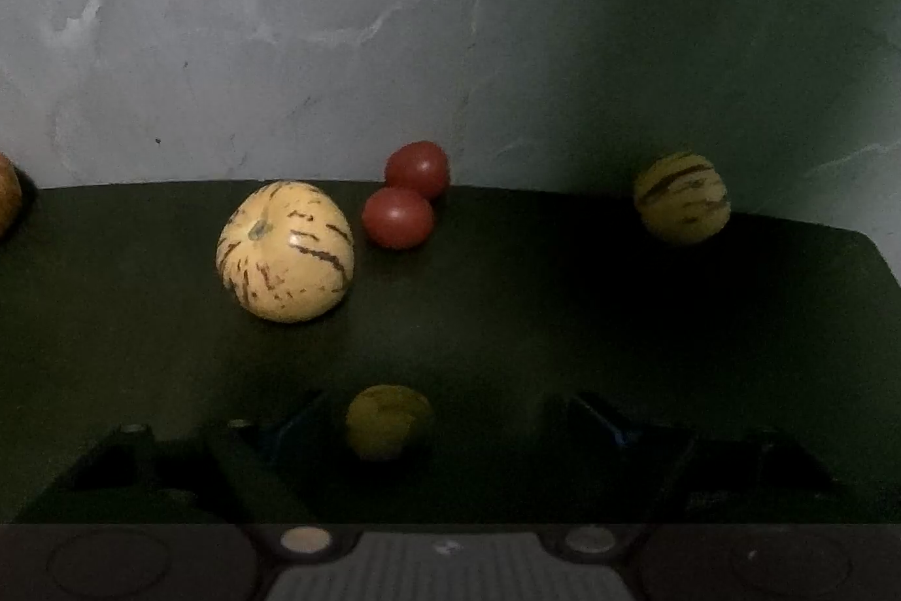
Would pulling the striped yellow melon to the right bring it closer to the centre of the photo?
1. no
2. yes
2
If a spotlight crossed the photo starting at the left edge, would it light the striped yellow melon before or after lighting the centre?
1. before
2. after
1
